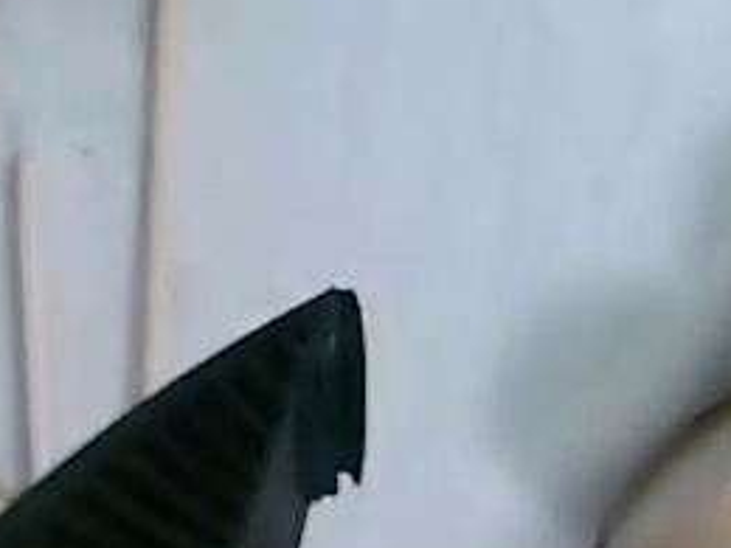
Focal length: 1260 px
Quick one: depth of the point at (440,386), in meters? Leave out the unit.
0.276

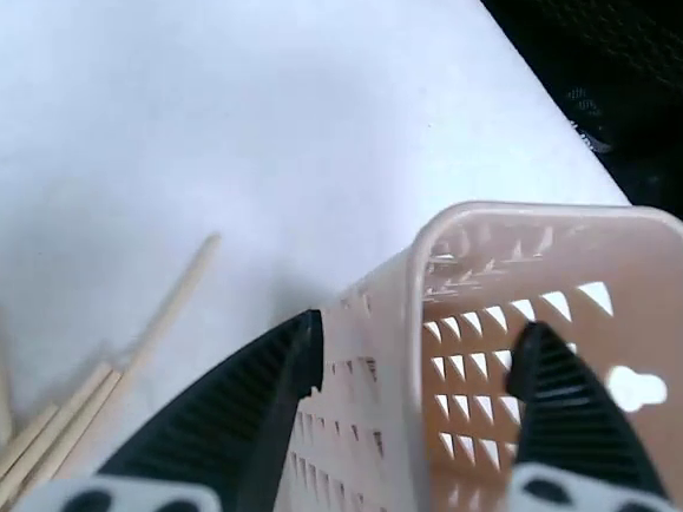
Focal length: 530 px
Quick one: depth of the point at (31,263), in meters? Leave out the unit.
0.238

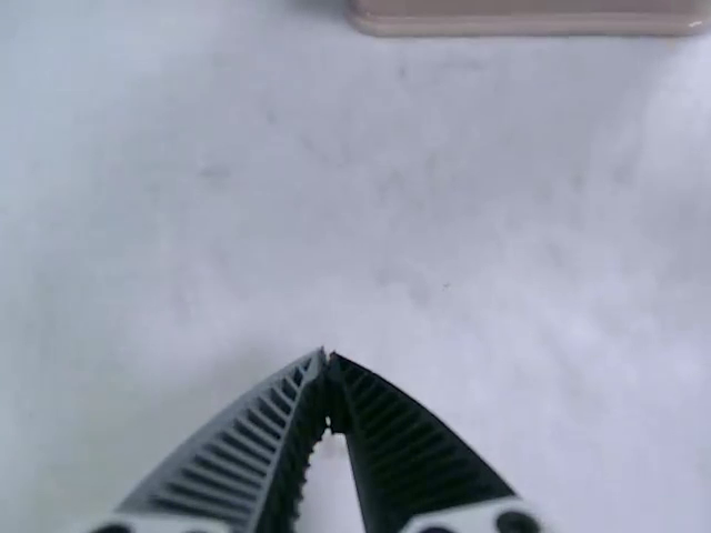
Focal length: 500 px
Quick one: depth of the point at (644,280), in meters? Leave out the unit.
0.142

